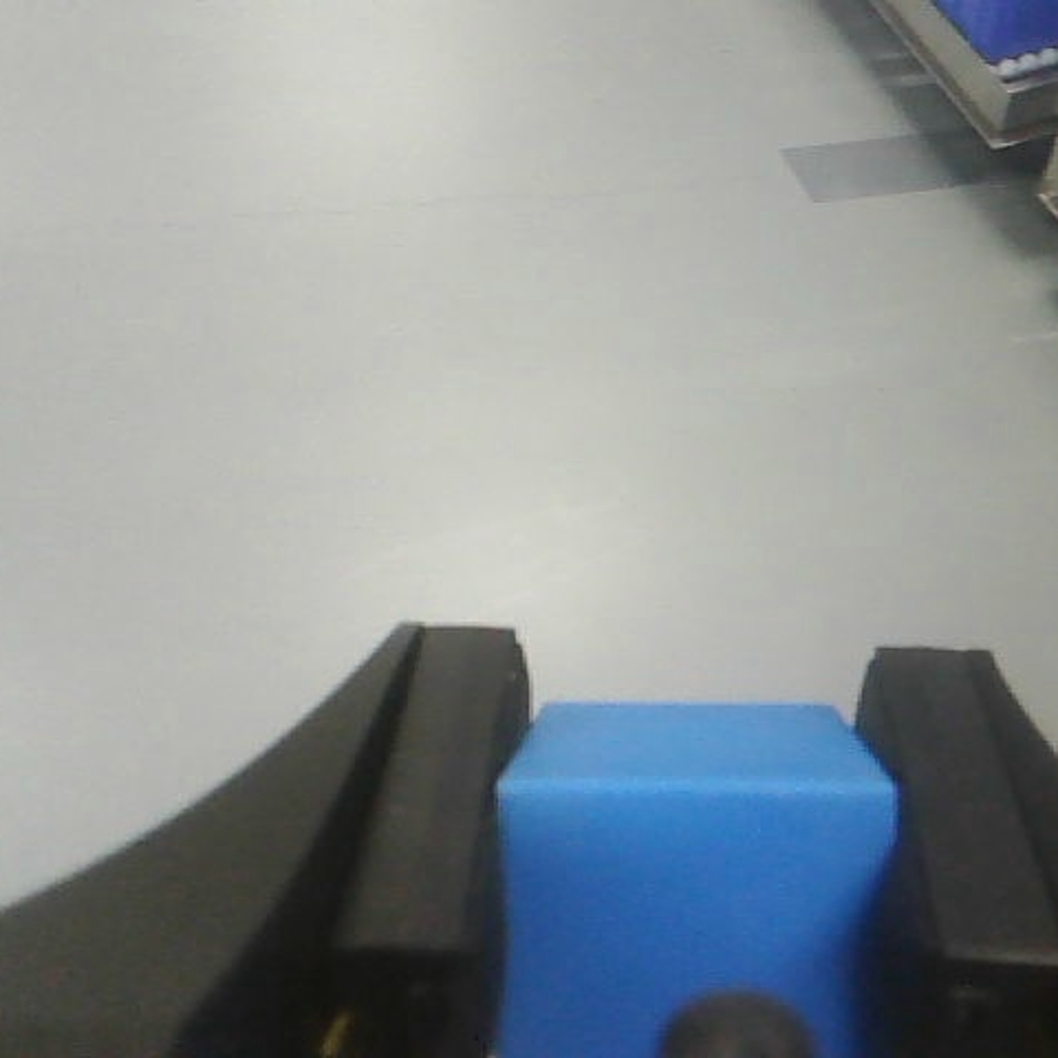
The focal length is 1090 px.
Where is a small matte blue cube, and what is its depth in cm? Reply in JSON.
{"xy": [697, 849], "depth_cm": 10.3}
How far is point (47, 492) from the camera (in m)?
1.26
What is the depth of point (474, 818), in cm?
9.5
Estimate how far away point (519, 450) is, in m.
1.33
